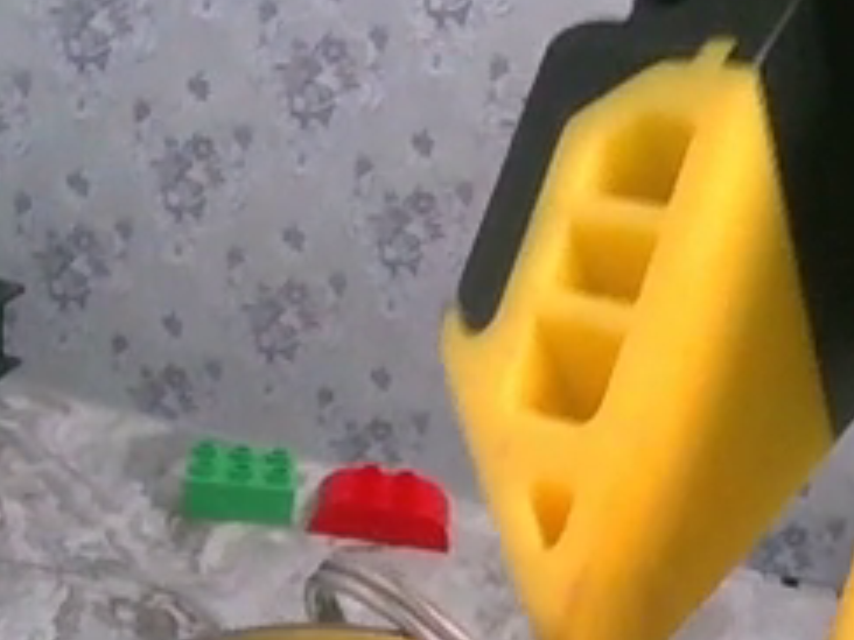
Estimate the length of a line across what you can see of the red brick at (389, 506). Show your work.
Physical span ≈ 5.7 cm
Edge pixels: (320, 496), (448, 515)
Span in the image = √((448 - 320)² + (515 - 496)²) = 129 px
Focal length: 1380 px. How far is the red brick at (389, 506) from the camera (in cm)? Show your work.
Distance from the camera = focal length · physical span / span in the image = 1380 · 5.7 / 129 = 61.0 cm
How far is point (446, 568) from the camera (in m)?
0.609
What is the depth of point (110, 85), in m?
0.689
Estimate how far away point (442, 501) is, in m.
0.628
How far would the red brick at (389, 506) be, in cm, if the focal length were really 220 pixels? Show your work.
Distance from the camera = focal length · physical span / span in the image = 220 · 5.7 / 129 = 9.7 cm
